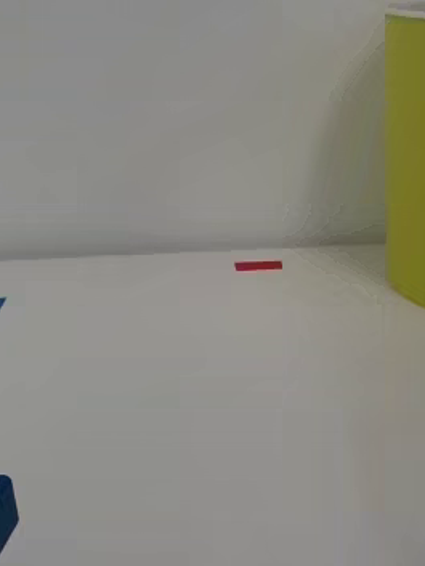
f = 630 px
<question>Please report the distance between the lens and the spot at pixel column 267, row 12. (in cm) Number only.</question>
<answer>56.2</answer>
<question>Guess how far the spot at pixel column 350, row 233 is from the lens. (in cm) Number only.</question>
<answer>65.8</answer>
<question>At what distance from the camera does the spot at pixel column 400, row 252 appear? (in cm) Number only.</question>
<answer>54.1</answer>
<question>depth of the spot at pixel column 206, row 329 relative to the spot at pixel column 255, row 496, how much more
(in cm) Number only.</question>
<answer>17.3</answer>
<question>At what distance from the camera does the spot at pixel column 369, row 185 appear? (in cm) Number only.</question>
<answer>63.6</answer>
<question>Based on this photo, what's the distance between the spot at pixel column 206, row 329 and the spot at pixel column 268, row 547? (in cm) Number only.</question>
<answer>22.9</answer>
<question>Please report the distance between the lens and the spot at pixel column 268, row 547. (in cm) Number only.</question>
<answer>30.9</answer>
